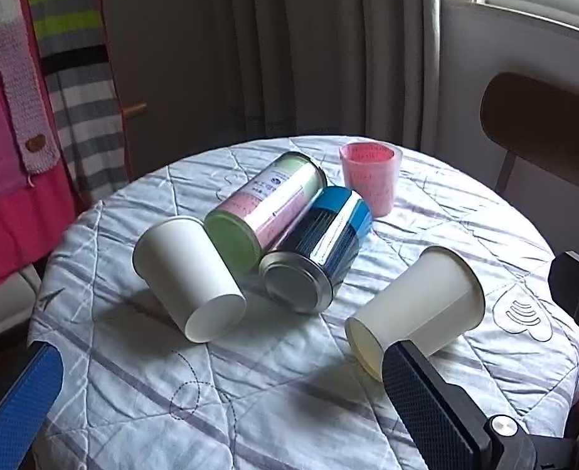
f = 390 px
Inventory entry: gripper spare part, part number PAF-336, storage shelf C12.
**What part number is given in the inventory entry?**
PAF-336

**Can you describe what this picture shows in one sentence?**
A round table covered with a pale quilted cloth holds two white cups lying on their sides, two cans lying down and a pink cup, with parts of a gripper at the edges of the view.

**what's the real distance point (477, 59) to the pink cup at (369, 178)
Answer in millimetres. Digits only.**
680

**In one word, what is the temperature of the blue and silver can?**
Unknown

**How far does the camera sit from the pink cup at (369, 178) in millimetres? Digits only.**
400

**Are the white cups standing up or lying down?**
Lying on their sides

